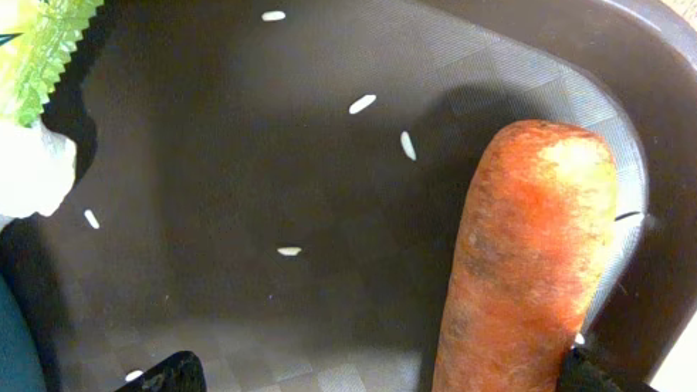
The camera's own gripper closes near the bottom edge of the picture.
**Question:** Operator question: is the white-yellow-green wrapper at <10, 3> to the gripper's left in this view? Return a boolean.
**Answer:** true

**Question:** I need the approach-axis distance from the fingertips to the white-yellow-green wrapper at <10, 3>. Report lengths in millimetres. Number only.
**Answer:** 34

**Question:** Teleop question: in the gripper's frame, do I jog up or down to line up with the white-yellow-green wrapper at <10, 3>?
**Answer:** up

